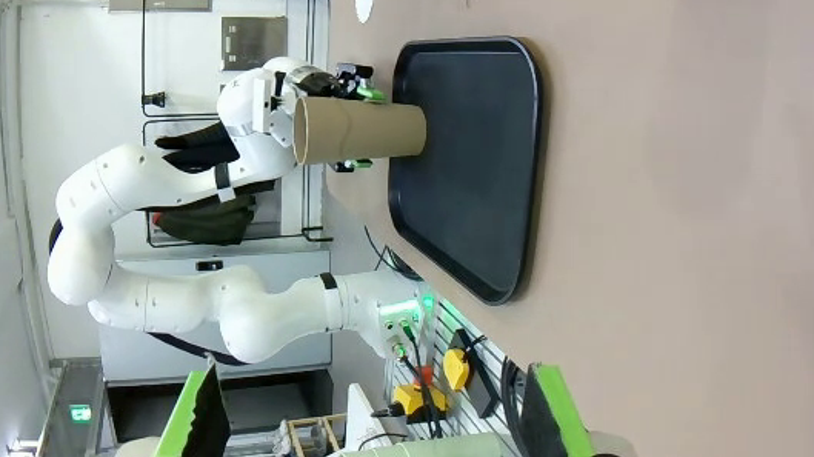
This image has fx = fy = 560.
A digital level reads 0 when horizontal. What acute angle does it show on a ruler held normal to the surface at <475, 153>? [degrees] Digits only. 89
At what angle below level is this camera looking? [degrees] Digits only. 22
